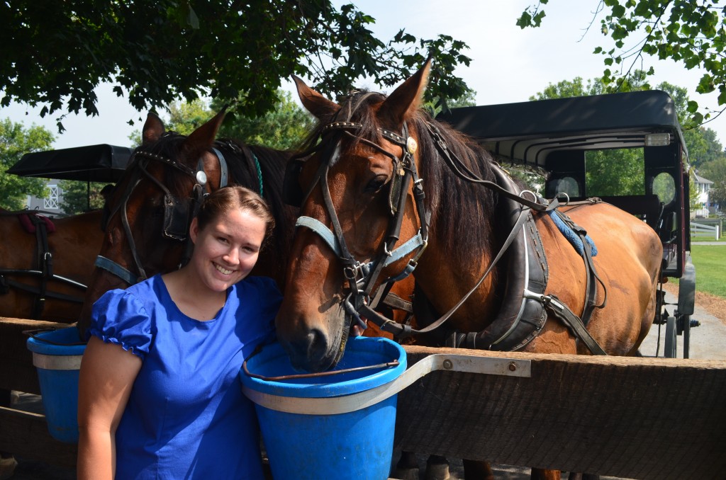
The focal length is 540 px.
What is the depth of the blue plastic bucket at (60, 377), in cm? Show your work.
Opposite edges: (47, 330), (76, 443)
Actual span: about 36.6 cm
Span in pixels = sqrt((76 - 47)^2 + (443 - 330)^2) = 117 px
Distance = focal length * actual span / span in pixels = 540 * 36.6 / 117 = 168.9 cm
